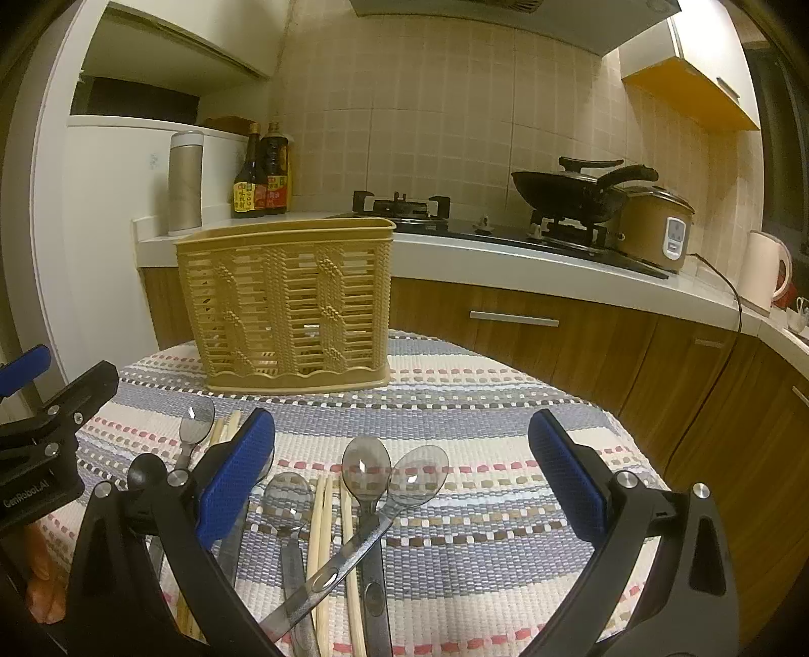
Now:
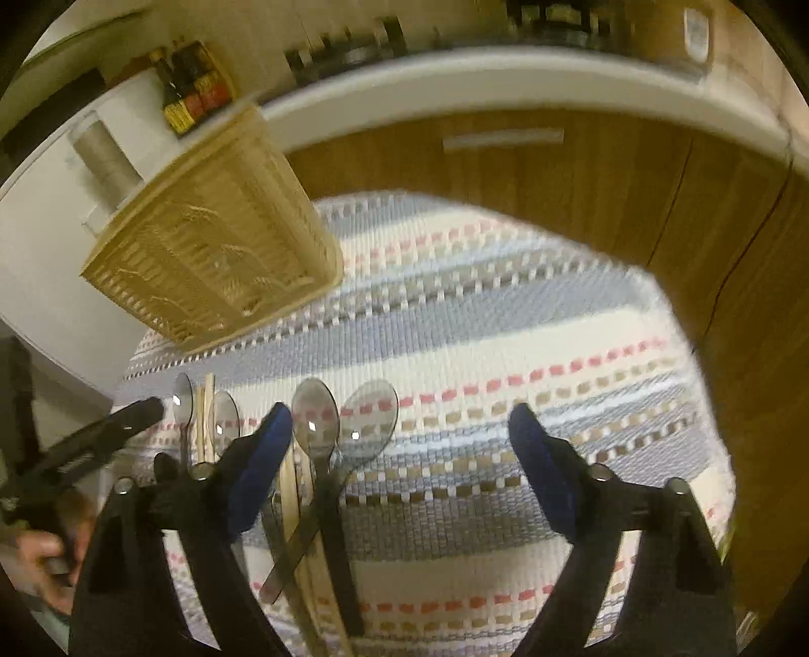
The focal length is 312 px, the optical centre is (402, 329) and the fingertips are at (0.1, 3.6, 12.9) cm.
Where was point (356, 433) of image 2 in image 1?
[402, 487]
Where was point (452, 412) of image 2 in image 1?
[486, 480]
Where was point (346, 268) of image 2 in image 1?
[392, 375]
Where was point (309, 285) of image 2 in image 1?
[367, 373]
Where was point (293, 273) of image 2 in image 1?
[360, 358]
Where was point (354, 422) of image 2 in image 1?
[400, 479]
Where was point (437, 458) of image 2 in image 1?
[475, 511]
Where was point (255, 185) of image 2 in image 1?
[378, 274]
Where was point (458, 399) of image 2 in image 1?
[490, 472]
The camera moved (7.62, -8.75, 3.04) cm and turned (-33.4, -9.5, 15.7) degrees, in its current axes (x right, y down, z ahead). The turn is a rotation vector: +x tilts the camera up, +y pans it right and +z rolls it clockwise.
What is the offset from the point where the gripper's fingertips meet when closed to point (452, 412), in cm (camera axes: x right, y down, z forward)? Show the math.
Same point in image 1: (486, 480)
Lens distortion: too large to triangulate
Depth by eye ≈ 17.7 cm
Right of the camera ≈ 2.9 cm
Down from the camera ≈ 4.9 cm
Offset = (right, down, depth) − fingertips = (2.9, 4.9, 17.7) − (0.1, 3.6, 12.9) = (2.8, 1.3, 4.8) cm
Between the fingers? no
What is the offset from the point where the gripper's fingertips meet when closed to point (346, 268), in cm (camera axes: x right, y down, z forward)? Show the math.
Same point in image 1: (392, 375)
Lens distortion: small
Corrected for the turn = (392, 375) rotated by (33.4, 9.5, -15.7) degrees = (433, 178)
Disparity in y = 178 − 268 = -90 px
Pixels from centre = 178 − 329 = -151 px
Depth = (focal length × move down − pixels from centre × move ahead) / disparity = (312 × (-8.75) − (-151) × 3.04) / (-90) = (-2730 − (-459.04)) / (-90) = -2270.96 / (-90) = 25.2 cm
Right of the camera = (x − centre x) × depth / focal length = (346 − 402) × 25.2 / 312 = -4.5 cm
Down from the camera = (y − centre y) × depth / focal length = (268 − 329) × 25.2 / 312 = -4.9 cm
Offset = (right, down, depth) − fingertips = (-4.5, -4.9, 25.2) − (0.1, 3.6, 12.9) = (-4.6, -8.5, 12.3) cm
Between the fingers? no
